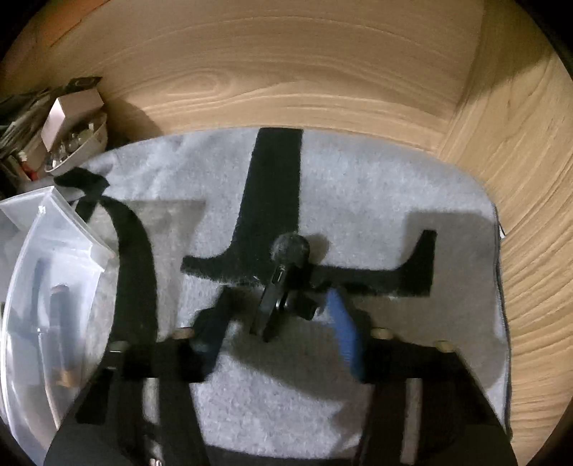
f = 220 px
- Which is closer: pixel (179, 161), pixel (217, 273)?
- Pixel (217, 273)
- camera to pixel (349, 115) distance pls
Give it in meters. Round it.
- 0.21m
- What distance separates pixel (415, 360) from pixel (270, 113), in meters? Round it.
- 0.25m
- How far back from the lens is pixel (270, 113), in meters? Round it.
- 0.21m
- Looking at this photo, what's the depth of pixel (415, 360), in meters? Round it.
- 0.06m
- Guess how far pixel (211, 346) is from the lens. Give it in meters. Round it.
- 0.08m
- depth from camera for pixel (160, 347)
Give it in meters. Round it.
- 0.07m
